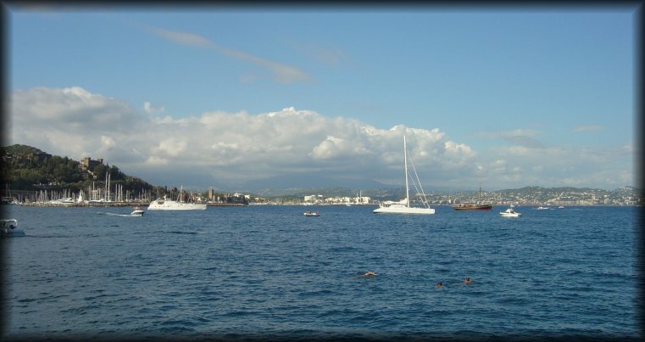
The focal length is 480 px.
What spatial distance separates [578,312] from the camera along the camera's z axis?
805 inches

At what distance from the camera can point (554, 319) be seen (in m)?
19.2

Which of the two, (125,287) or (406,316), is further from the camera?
(125,287)

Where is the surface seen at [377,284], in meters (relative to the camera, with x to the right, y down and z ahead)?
(2.97, 6.13, 26.06)

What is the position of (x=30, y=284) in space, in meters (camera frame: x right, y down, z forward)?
(-15.54, 6.04, 25.69)

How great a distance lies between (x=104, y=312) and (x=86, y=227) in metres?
59.9

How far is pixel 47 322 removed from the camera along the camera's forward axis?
722 inches

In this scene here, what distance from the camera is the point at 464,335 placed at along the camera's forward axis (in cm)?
1656

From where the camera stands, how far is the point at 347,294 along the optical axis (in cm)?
2355

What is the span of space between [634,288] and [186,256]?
100.0ft

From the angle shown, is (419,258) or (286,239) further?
(286,239)

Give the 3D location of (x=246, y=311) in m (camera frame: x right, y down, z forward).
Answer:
(-3.16, 5.79, 20.02)

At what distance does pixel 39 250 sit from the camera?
41.1 metres

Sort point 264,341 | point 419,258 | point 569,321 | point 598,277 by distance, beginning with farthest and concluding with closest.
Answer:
point 419,258 → point 598,277 → point 569,321 → point 264,341

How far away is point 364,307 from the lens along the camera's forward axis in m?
20.6

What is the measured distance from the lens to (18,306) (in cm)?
2042

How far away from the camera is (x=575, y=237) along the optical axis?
61062 mm

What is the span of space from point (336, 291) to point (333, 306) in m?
3.40

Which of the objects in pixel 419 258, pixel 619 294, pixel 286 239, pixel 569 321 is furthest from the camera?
pixel 286 239

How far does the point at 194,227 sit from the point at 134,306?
6027cm

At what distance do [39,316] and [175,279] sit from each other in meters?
9.07

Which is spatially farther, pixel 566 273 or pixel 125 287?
pixel 566 273

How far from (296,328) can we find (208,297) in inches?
269
